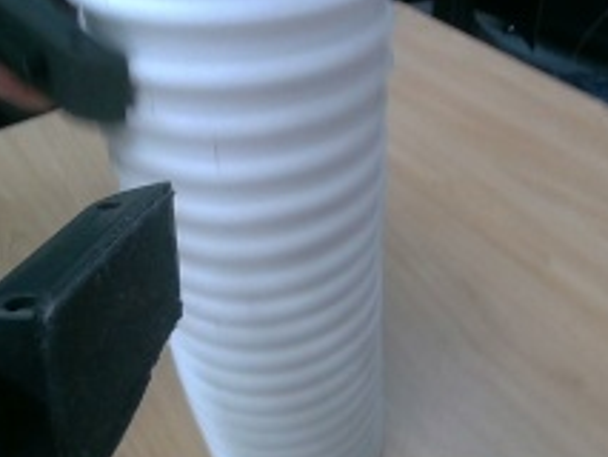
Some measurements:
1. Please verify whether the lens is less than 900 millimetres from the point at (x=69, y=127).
yes
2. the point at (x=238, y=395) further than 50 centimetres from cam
no
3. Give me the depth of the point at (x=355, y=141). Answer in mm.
178 millimetres
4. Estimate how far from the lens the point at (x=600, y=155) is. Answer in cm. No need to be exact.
49 centimetres
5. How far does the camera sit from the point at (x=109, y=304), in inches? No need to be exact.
3 inches
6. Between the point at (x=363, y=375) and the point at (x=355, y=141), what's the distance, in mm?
115 millimetres
